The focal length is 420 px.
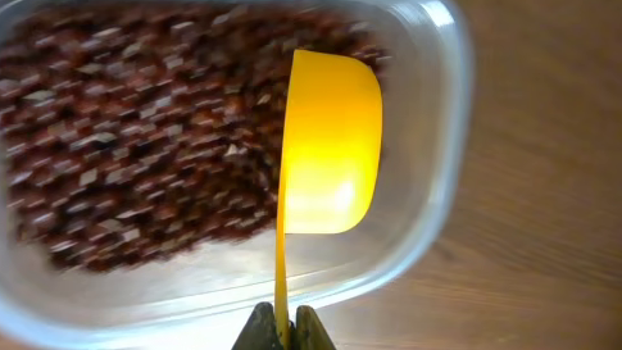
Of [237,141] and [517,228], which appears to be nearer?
[237,141]

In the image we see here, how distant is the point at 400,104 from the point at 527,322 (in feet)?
0.805

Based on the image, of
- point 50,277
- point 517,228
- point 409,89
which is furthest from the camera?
point 517,228

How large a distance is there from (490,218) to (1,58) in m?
0.288

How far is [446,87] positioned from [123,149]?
17.3 centimetres

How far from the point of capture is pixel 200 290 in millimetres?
220

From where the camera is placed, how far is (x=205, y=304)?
225mm

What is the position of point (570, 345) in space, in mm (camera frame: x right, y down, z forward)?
(242, 160, 400)

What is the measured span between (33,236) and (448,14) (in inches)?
8.92

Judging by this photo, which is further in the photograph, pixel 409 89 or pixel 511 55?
pixel 511 55

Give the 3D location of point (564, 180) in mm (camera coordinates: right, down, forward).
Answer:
(183, 4, 309)

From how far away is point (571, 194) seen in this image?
318 millimetres

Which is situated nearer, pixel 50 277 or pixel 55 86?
pixel 55 86

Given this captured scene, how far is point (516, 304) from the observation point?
0.341 metres

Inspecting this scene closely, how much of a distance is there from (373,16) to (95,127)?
13.8 cm

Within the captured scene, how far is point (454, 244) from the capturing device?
286 mm

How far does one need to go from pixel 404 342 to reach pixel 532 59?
0.208 metres

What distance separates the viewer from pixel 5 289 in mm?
180

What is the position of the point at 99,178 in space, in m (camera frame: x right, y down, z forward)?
(-0.091, 0.002, 0.174)

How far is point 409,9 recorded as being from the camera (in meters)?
0.210

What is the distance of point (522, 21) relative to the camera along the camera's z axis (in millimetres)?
243

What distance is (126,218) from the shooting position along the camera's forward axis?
185 millimetres

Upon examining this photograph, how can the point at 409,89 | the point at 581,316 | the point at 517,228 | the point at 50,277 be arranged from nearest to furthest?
the point at 50,277, the point at 409,89, the point at 517,228, the point at 581,316
